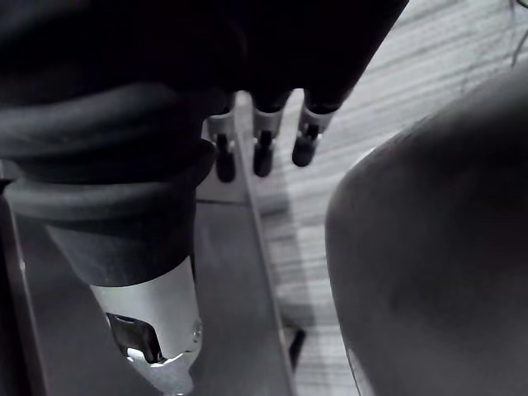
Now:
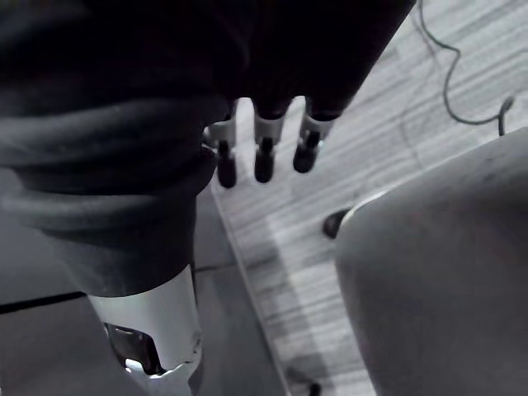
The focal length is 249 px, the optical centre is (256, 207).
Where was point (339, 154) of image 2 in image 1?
[375, 110]
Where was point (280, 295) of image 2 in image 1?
[285, 247]
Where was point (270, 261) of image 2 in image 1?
[281, 213]
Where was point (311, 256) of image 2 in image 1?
[322, 213]
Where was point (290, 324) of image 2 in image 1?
[291, 274]
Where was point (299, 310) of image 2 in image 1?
[300, 263]
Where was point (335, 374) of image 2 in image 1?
[321, 324]
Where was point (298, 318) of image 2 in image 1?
[298, 270]
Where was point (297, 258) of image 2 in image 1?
[307, 214]
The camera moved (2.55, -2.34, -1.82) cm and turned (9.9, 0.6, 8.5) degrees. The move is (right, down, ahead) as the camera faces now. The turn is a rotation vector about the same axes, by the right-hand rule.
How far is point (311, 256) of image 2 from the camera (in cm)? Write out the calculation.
In image 1: (322, 213)
Lens distortion: small
With the camera's turn undone = (322, 213) rotated by (-9.9, -0.6, -8.5) degrees = (324, 247)
Shift in x = 324 - 311 = 13 px
Pixels from centre = 324 - 256 = 68 px
Depth = (focal length × move right - pixels from centre × move ahead) / shift = (249 × 2.55 - 68 × (-1.82)) / 13 = (634.95 - (-123.76)) / 13 = 758.71 / 13 = 58.4 cm
